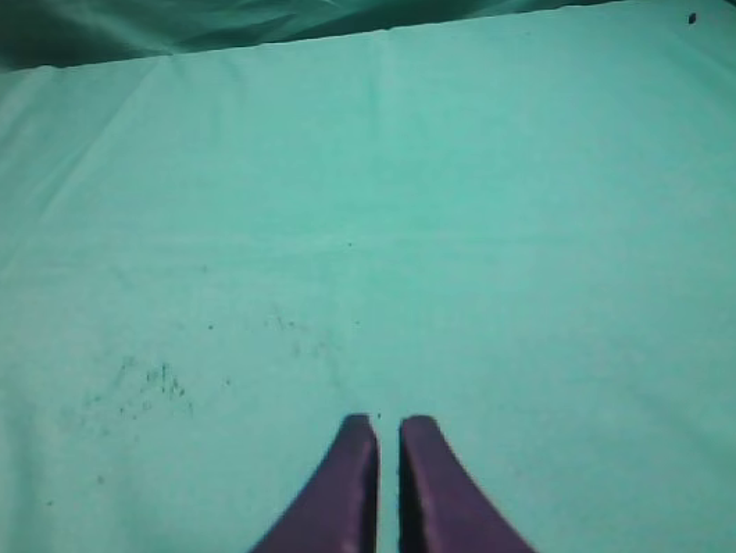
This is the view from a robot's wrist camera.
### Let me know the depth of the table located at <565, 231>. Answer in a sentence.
The camera is separated from the table located at <565, 231> by 37.5 cm.

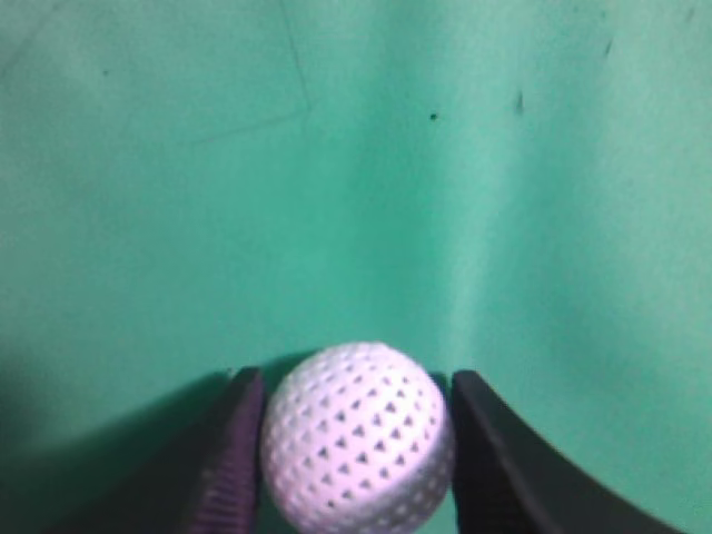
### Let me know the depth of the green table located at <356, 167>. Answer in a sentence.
The camera is separated from the green table located at <356, 167> by 13.7 cm.

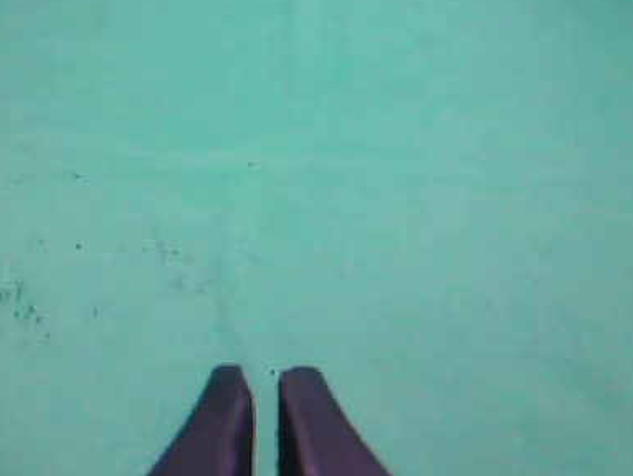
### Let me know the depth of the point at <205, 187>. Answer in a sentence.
The camera is separated from the point at <205, 187> by 38.0 cm.

